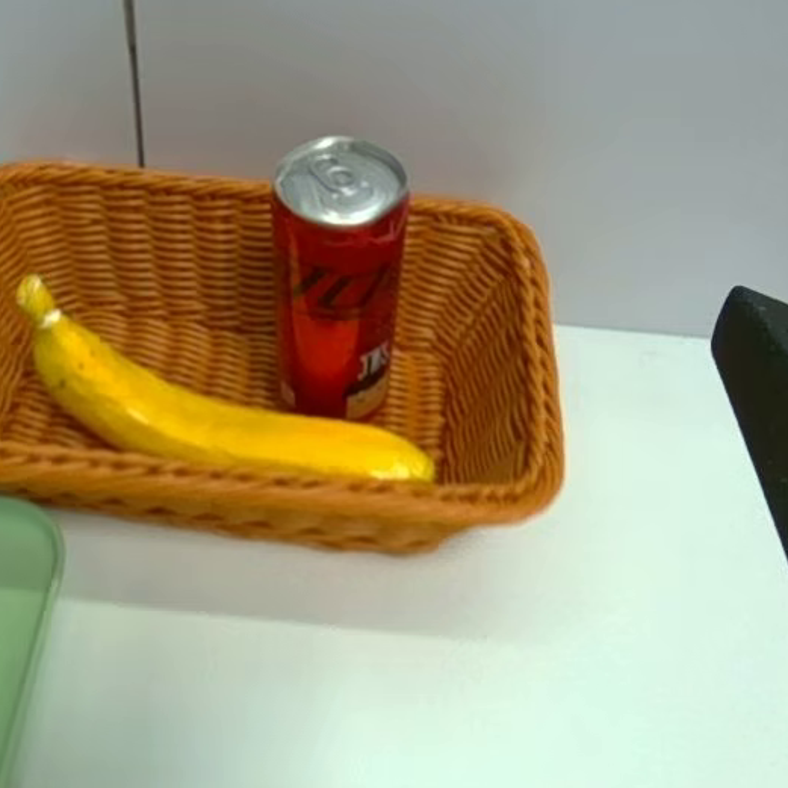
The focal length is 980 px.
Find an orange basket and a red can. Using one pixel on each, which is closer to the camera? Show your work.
Orange basket: at (185, 251), depth ≈ 53.5 cm
Red can: at (341, 280), depth ≈ 41.4 cm
Comparison: 41.4 < 53.5
Closer: red can
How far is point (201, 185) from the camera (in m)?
0.52
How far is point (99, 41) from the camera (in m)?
0.47
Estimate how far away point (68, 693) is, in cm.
41.8
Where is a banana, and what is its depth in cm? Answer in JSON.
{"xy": [200, 418], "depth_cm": 45.9}
